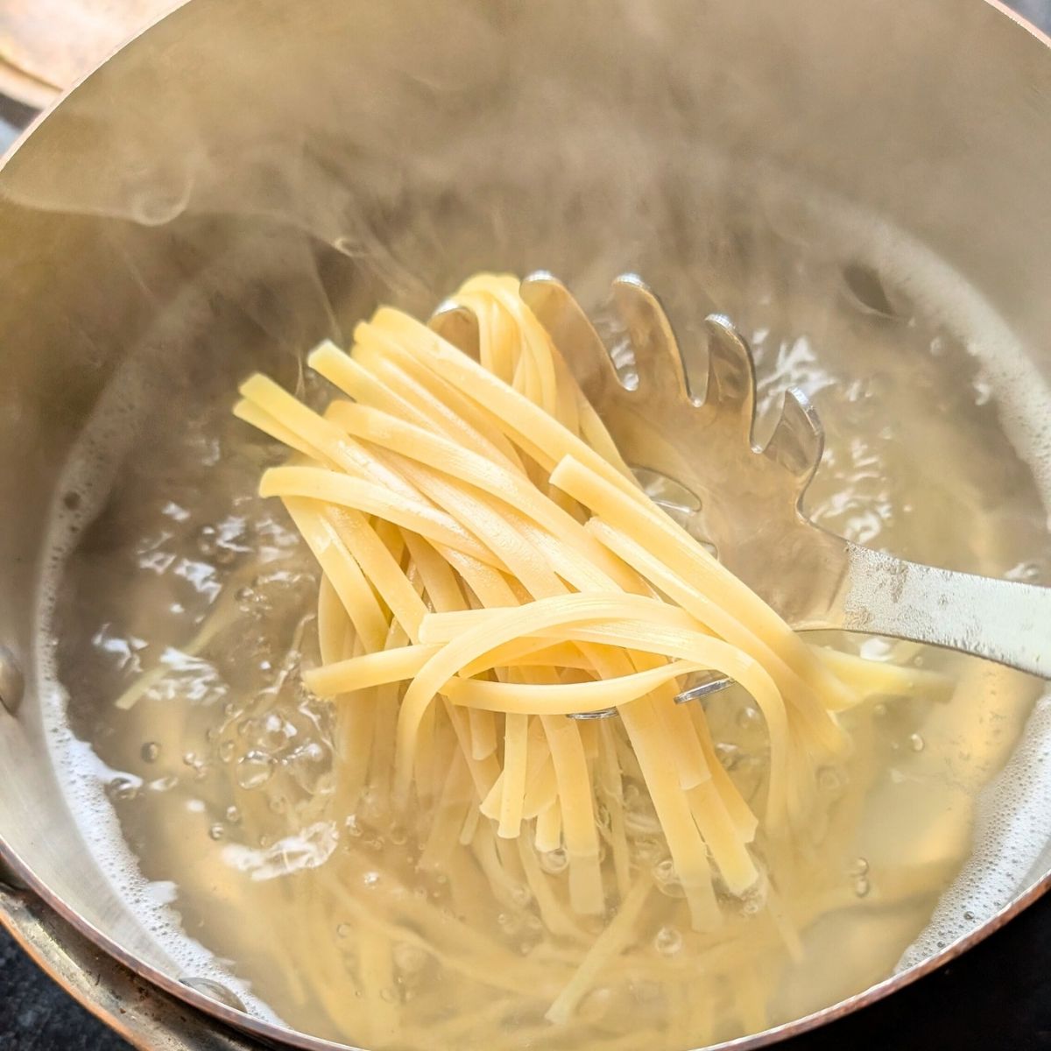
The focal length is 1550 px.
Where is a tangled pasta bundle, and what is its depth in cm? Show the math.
Position in the image: (530, 621)
Endpoints: (325, 342), (740, 894)
Size in pixels = √((740 - 325)² + (894 - 342)²) = 691 px
True size ≈ 13.0 cm
Distance = focal length × true size / size in pixels = 1550 × 13.0 / 691 = 29.2 cm
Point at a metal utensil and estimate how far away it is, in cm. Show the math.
Position in the image: (773, 490)
Endpoints: (521, 288), (1047, 674)
Size in pixels = √((1047 - 521)² + (674 - 288)²) = 652 px
True size ≈ 12.5 cm
Distance = focal length × true size / size in pixels = 1550 × 12.5 / 652 = 29.7 cm
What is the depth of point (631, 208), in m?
0.351
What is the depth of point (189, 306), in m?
0.341
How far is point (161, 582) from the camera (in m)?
0.326
